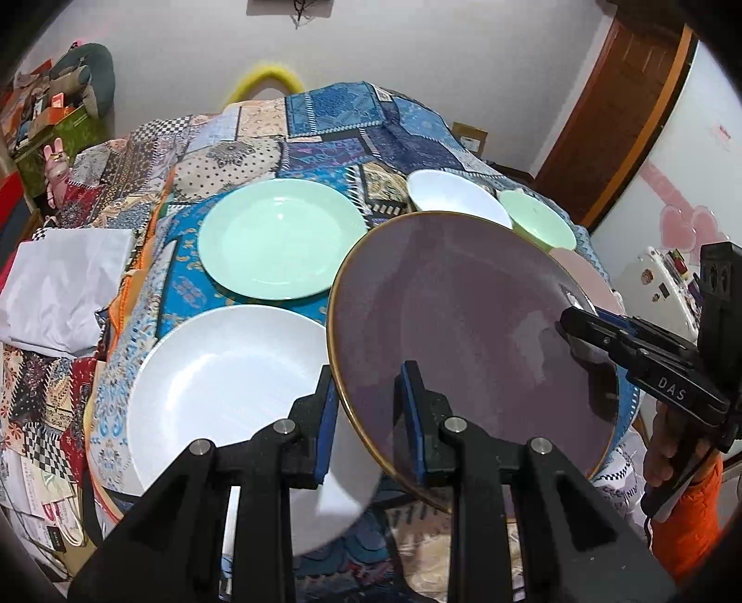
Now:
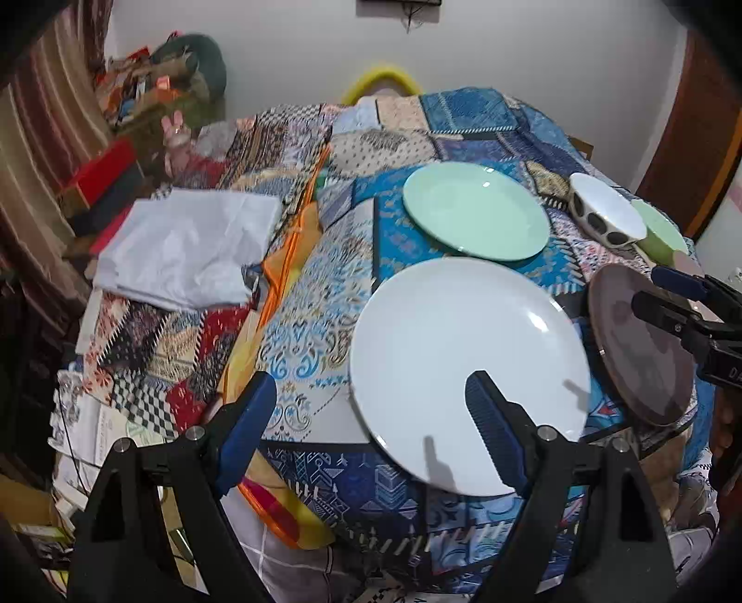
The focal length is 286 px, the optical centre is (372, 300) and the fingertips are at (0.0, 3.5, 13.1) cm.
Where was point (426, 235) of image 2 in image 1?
[212, 280]
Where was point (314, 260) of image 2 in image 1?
[135, 309]
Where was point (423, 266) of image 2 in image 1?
[192, 322]
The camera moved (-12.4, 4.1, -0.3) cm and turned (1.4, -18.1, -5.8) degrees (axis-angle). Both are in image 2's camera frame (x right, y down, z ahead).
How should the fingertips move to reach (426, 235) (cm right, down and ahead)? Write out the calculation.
Match in image 1: (212, 280)
Lens distortion: too large to triangulate
Depth ≈ 28.9 cm
Right of the camera ≈ 5.6 cm
Down from the camera ≈ -6.7 cm
From the fingertips = (right, down, depth) − fingertips = (5.6, -6.7, 28.9) − (0.0, 3.5, 13.1) = (5.6, -10.2, 15.8) cm
Is that point where the fingertips would close? no
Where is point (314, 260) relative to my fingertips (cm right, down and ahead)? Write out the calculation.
Match in image 1: (135, 309)
Lens distortion: too large to triangulate
Depth ≈ 33.5 cm
Right of the camera = (x − centre x) × depth ÷ focal length = (314 − 372) × 33.5 ÷ 286 = -6.8 cm
Down from the camera = (y − centre y) × depth ÷ focal length = (260 − 300) × 33.5 ÷ 286 = -4.7 cm
From the fingertips = (right, down, depth) − fingertips = (-6.8, -4.7, 33.5) − (0.0, 3.5, 13.1) = (-6.8, -8.2, 20.4) cm
Is that point where the fingertips would close? no
